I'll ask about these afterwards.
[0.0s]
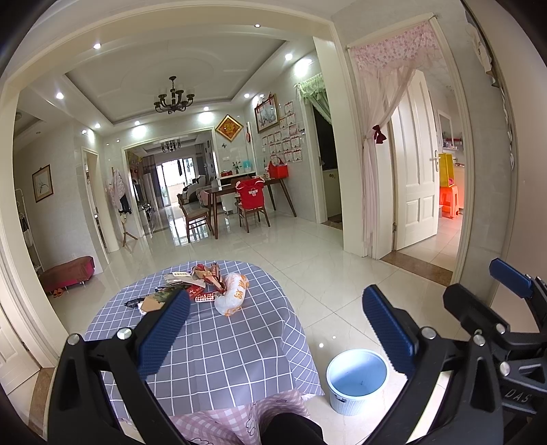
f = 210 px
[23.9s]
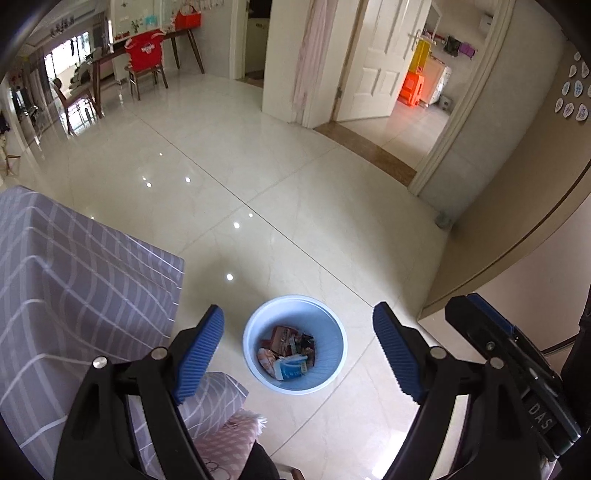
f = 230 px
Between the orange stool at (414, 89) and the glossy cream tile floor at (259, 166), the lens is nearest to the glossy cream tile floor.
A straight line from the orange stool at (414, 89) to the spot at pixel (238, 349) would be 318.1 cm long.
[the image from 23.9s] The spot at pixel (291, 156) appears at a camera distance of 122.6 cm.
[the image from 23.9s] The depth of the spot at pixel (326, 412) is 60.1 cm.
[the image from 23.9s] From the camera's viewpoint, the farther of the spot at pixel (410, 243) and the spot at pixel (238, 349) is the spot at pixel (410, 243).
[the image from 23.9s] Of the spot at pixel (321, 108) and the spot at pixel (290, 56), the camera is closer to the spot at pixel (290, 56).
